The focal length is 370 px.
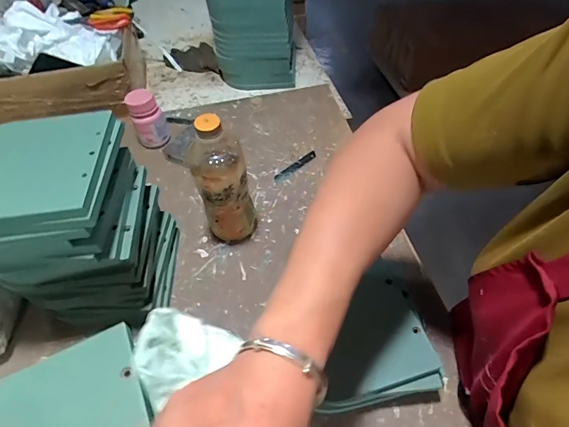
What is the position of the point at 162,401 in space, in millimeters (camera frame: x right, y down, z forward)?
(-82, 127, 248)

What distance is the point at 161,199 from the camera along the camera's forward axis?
0.618m

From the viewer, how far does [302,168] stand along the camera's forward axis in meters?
0.667

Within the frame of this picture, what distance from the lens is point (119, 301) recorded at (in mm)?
454

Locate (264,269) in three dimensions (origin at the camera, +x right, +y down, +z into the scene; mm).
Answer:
(-28, 81, 530)

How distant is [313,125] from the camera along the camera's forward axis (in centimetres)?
74.9

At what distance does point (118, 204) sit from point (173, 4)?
1107 mm

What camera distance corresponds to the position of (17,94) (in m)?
0.746

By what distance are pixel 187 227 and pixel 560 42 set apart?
19.96 inches

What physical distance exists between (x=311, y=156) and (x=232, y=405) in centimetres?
52.7

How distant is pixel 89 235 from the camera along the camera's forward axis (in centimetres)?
35.0

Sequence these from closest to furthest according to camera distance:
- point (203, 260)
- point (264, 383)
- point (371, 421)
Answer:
point (264, 383), point (371, 421), point (203, 260)

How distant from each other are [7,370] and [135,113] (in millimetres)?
448

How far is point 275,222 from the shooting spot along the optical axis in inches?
23.24

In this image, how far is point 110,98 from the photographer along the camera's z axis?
2.589 ft

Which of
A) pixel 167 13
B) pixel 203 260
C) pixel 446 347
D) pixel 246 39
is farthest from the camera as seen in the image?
pixel 167 13

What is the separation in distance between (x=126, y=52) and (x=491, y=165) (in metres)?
0.752

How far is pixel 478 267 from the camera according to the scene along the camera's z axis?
30.0 centimetres

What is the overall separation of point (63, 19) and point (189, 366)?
0.909m

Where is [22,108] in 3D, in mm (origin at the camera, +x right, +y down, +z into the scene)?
(-550, -222, 771)

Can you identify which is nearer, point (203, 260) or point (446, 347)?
point (446, 347)

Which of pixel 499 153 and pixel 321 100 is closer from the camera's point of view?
pixel 499 153
